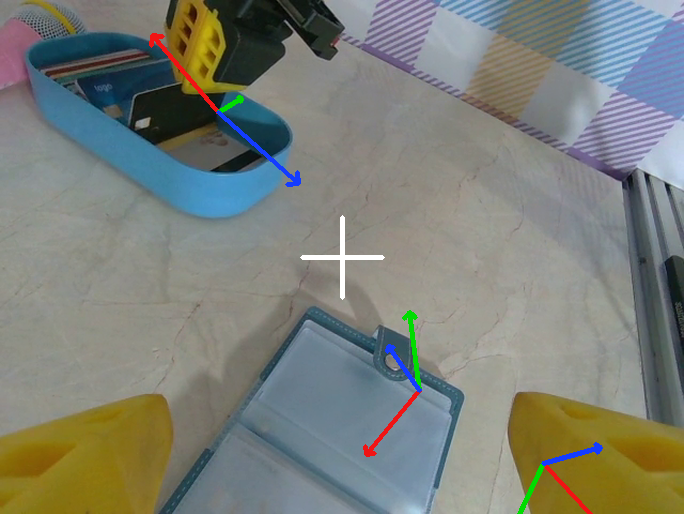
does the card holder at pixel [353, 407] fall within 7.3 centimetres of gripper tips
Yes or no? no
